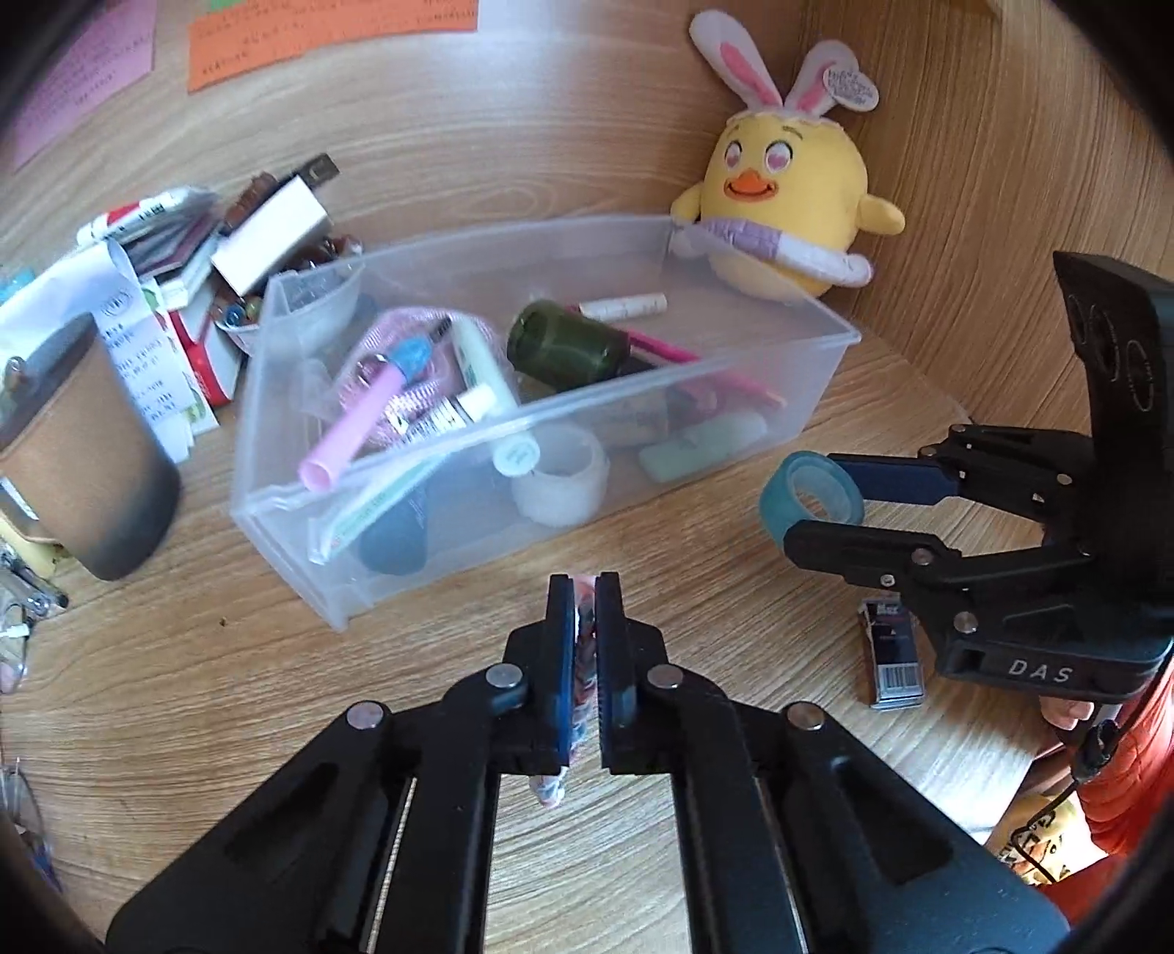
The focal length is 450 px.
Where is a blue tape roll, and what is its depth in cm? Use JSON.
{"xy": [808, 475], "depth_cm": 15.9}
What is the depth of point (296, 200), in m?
0.181
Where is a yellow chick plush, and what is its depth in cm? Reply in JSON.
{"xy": [784, 187], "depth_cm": 25.9}
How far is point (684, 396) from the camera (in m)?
0.151
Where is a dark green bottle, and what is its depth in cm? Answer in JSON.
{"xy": [564, 349], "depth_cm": 20.7}
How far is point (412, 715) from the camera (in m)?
0.071
